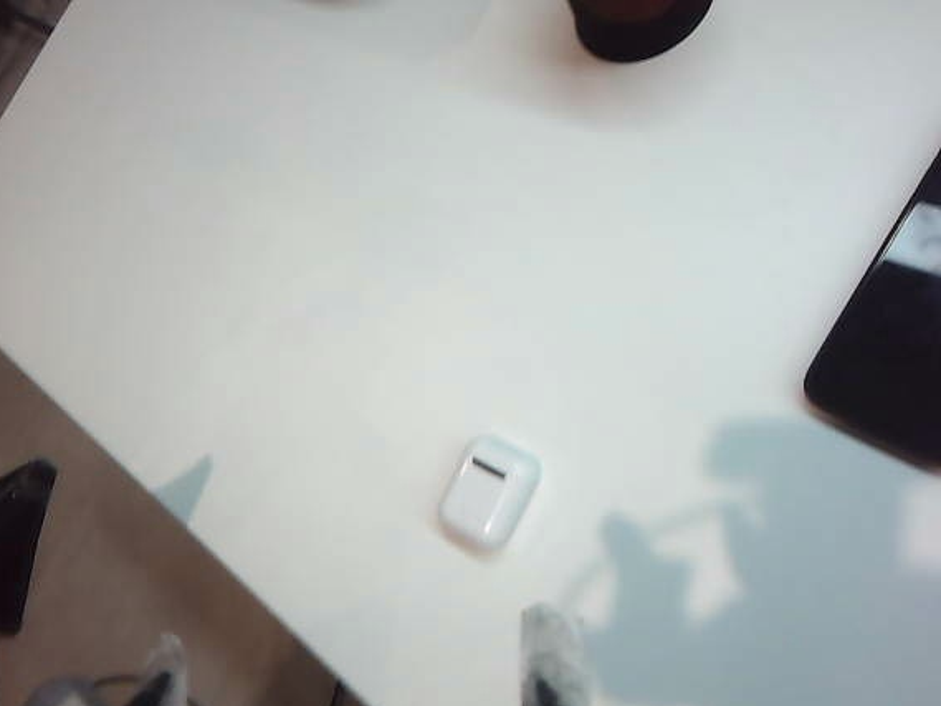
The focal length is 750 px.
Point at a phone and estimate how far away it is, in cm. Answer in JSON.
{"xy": [888, 356], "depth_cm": 34.4}
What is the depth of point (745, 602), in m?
0.352
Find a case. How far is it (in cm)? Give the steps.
Pixel: (488, 493)
Edge pixels: (465, 541), (513, 445)
Size in pixels = √((513 - 465)² + (541 - 445)²) = 107 px
Actual size ≈ 5.8 cm
Distance = focal length · actual size / size in pixels = 750 · 5.8 / 107 = 40.7 cm
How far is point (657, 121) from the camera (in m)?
0.441
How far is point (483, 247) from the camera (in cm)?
47.4
